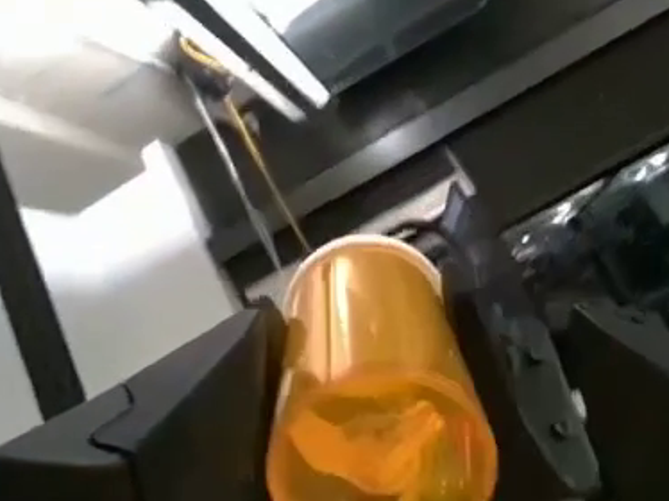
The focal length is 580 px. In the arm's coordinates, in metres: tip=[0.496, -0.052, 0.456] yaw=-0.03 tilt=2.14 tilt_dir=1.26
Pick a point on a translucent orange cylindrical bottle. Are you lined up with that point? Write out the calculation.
Translucent orange cylindrical bottle: at (369, 401)
Going straight down, the gripper lands at: (477, 441)
Gap right in the picture ≈ -0.015 m
Gap up in the picture ≈ -0.005 m, ignoring height (the point only appears above the landing spot because of the viewpoint)
Picture right, in the arm's axes = (cos(yaw), sin(yaw)) = (cos(-0.03), sin(-0.03)) = (1.000, -0.030)
Picture up, in the arm's axes = (-sin(yaw), cos(yaw)) = (0.030, 1.000)
Move = gap right · picture right + gap up · picture up = -0.015 · (1.000, -0.030) + (-0.005) · (0.030, 1.000) = (-0.015, -0.005) m
Goal = tip + move = (0.496, -0.052) + (-0.015, -0.005) = (0.481, -0.057) m
Distance to move = √((-0.015)² + (-0.005)²) = 0.016 m
Lined up (within 0.02 m)? 0.016 < 0.02, so yes
